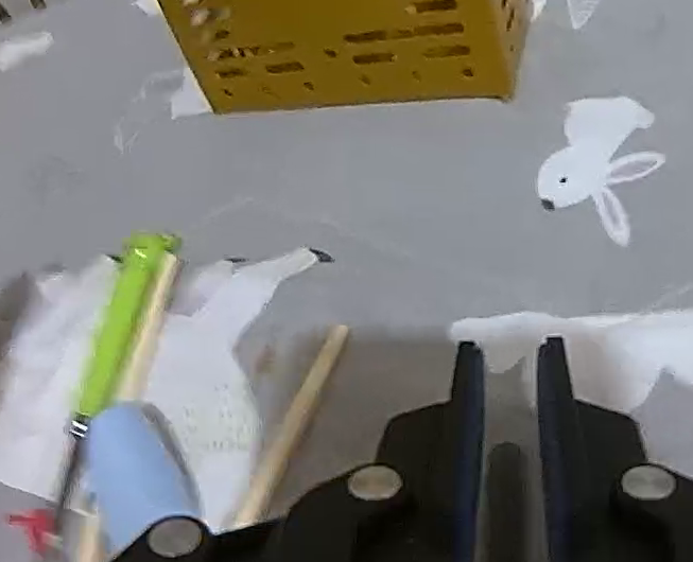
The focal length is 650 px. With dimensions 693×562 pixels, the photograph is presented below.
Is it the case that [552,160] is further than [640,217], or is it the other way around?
[552,160]

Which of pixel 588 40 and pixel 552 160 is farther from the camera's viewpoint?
pixel 588 40

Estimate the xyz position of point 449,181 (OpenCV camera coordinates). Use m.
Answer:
(0.036, -0.035, 0.226)

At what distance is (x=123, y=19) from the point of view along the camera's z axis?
437mm

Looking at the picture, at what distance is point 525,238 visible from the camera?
19.9cm

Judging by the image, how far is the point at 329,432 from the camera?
184 mm

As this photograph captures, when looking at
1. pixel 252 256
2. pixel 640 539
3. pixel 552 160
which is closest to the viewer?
pixel 640 539

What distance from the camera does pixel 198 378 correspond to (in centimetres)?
21.3

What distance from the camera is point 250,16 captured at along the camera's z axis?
0.845 ft

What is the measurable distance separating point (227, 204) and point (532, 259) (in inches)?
5.03

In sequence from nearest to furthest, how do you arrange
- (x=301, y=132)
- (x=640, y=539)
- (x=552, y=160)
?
(x=640, y=539) → (x=552, y=160) → (x=301, y=132)

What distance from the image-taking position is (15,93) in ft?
1.429

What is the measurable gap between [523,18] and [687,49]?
0.240 ft

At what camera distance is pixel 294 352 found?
0.205 meters

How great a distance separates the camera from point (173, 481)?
0.179 metres

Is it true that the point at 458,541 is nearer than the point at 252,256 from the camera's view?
Yes

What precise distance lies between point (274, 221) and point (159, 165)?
0.286 ft

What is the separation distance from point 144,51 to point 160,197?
15.5cm

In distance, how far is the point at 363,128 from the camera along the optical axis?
26.3 centimetres

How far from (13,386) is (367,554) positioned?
22.2cm

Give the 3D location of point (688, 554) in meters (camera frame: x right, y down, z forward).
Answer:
(0.035, 0.031, 0.060)

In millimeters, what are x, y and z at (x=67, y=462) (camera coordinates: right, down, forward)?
(-100, 65, 210)

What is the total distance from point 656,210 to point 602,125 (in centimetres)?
4.6
